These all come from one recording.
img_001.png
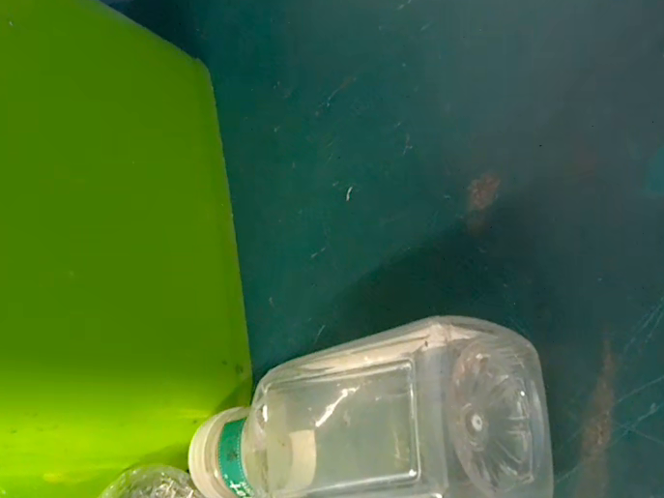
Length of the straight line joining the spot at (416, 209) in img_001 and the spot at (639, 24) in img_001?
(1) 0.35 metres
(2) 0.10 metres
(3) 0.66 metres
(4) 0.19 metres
(2) 0.10 metres
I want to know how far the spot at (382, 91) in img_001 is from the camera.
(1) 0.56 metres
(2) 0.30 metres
(2) 0.30 metres
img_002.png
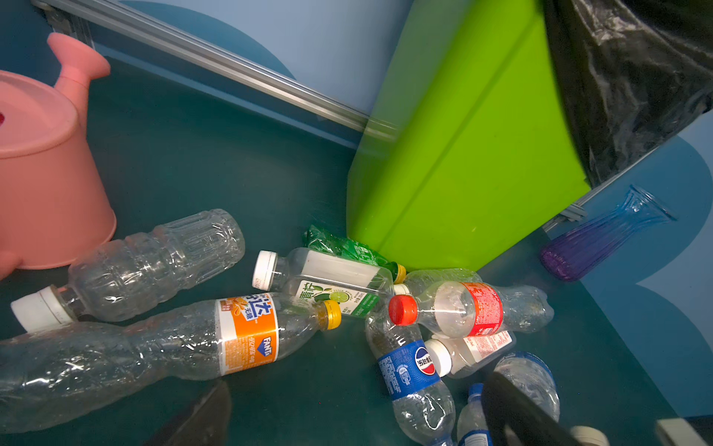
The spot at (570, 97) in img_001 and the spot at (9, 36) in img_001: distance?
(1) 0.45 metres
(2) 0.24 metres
(2) 0.24 metres
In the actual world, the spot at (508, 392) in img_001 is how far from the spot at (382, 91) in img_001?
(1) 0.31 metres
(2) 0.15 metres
(2) 0.15 metres
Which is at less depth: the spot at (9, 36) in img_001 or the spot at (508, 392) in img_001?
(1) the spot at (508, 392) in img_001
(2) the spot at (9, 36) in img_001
(1) the spot at (508, 392) in img_001
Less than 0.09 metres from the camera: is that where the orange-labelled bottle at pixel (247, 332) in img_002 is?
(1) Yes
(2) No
(2) No
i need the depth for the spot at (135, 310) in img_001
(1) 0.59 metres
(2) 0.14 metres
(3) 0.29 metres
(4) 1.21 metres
(3) 0.29 metres
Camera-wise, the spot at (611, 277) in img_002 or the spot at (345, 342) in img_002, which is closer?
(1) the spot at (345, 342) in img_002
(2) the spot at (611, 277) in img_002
(1) the spot at (345, 342) in img_002
